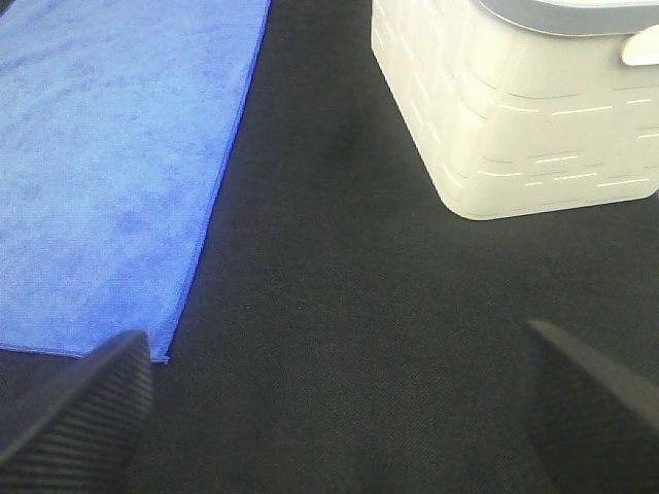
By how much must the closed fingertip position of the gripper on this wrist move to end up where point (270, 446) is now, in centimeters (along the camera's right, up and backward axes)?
(-3.9, -10.9, -21.6)

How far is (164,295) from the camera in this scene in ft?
1.322

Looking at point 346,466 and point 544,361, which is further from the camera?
point 346,466

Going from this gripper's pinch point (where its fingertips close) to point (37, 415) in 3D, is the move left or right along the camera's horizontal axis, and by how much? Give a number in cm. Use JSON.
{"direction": "left", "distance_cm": 4.6}

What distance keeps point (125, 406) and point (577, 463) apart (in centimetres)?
8.8

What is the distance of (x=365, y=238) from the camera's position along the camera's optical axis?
44.9 centimetres

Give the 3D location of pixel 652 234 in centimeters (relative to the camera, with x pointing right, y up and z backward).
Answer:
(28.5, -0.4, -46.0)

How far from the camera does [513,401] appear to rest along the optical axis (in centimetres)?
35.9

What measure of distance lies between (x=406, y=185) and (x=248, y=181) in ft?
0.492

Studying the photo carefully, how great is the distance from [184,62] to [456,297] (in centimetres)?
41.5

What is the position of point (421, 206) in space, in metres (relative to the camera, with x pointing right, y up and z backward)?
(0.085, 0.021, -0.475)

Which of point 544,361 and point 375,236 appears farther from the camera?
point 375,236

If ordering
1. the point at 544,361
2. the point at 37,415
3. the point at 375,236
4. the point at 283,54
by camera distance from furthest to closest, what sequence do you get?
the point at 283,54 > the point at 375,236 > the point at 544,361 > the point at 37,415

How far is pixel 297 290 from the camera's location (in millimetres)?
413

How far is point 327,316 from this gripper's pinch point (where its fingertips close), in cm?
28.0

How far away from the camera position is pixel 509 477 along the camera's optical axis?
1.077ft

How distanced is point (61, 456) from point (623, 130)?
0.409 metres

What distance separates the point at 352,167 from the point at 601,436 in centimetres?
42.9

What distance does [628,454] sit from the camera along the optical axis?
3.18 inches

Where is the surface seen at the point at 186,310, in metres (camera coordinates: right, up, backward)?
(-0.110, -0.062, -0.396)

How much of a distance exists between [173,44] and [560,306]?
0.515m

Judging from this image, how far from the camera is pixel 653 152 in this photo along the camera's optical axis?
41.1cm

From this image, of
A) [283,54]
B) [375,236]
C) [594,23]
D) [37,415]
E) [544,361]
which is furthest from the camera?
[283,54]

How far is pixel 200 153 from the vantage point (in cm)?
50.8

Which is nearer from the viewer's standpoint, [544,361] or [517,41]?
[544,361]

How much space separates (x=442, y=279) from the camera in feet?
1.390

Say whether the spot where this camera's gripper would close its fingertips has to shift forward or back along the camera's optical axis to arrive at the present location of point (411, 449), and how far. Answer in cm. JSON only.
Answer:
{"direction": "forward", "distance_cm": 21.8}
